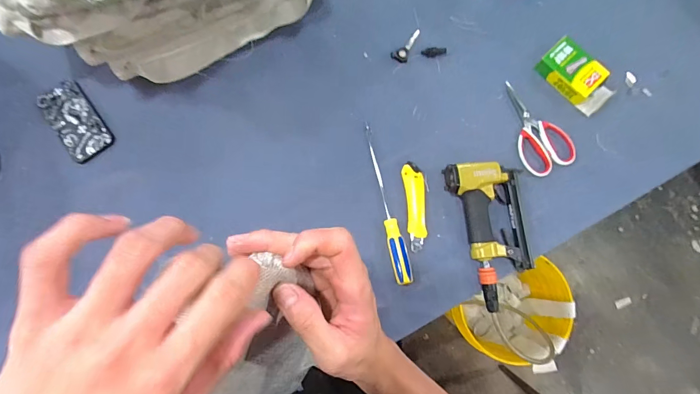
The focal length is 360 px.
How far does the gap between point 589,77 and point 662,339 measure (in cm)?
123.2

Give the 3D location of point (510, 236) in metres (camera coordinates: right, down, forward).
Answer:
(0.286, 0.070, 0.635)

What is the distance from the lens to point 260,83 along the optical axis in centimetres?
68.2

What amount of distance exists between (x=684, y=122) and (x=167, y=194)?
3.328 ft

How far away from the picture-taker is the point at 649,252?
56.11 inches

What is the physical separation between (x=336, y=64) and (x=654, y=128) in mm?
651

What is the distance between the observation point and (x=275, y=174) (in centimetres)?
67.8

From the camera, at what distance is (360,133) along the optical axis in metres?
0.678

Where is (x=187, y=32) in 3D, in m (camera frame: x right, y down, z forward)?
(-0.287, -0.290, 0.630)

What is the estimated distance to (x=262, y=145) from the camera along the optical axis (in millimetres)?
674

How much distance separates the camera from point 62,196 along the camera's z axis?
62.4 cm

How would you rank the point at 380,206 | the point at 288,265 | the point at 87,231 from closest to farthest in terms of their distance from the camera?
the point at 87,231
the point at 288,265
the point at 380,206

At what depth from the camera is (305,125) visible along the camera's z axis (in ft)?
2.249

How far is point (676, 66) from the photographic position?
72.2 centimetres

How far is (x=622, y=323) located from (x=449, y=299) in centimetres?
118.4

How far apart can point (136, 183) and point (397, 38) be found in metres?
0.564

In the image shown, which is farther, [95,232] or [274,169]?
[274,169]

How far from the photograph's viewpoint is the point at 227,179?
66.5 cm

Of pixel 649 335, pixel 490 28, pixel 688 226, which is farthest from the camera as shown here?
pixel 688 226

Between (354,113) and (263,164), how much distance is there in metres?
0.199

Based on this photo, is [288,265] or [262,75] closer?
[288,265]

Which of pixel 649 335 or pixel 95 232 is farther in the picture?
pixel 649 335

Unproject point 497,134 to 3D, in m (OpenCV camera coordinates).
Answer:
(0.279, -0.118, 0.676)
